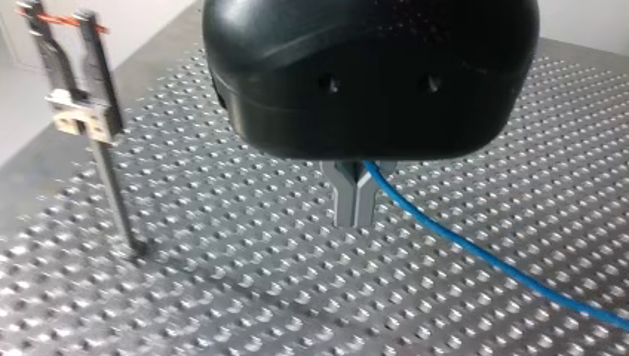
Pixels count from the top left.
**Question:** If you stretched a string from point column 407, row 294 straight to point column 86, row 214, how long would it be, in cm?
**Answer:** about 23.7 centimeters

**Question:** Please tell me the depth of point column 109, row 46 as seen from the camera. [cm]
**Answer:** about 146.1 centimeters

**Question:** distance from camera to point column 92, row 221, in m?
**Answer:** about 0.327 meters

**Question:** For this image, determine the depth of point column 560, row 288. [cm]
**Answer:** about 33.2 centimeters

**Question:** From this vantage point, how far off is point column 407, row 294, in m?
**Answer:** about 0.313 meters

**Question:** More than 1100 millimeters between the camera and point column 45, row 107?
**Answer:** yes

